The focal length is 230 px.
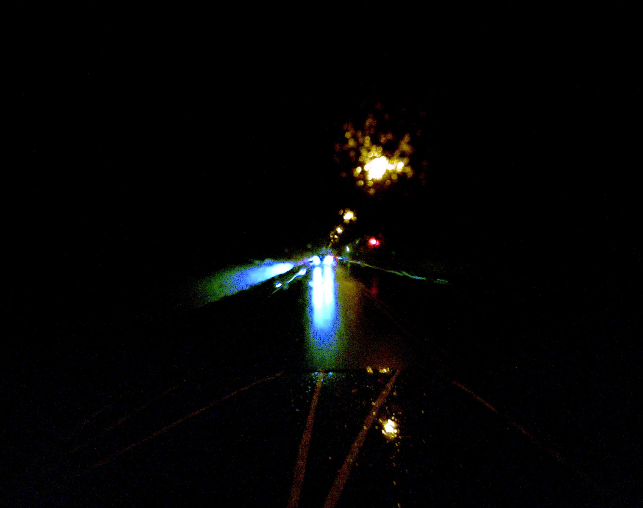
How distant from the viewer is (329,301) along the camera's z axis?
8.14 metres

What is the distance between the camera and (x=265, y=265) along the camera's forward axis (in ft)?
43.0

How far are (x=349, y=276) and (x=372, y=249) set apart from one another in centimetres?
1741

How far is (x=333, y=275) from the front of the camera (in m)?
17.7

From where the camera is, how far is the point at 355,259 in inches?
1977

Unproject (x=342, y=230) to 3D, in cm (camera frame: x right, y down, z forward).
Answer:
(284, -373, 3219)

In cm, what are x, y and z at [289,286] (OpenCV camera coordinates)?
(-180, 162, 1231)

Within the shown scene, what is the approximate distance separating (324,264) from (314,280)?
14991mm

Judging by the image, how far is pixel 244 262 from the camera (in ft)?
32.3

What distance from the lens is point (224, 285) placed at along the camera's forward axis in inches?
306

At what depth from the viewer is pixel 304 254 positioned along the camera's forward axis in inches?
1539

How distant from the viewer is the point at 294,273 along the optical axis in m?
19.0

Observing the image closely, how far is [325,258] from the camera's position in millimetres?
29663

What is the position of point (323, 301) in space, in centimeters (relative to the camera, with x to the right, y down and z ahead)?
(2, 162, 805)
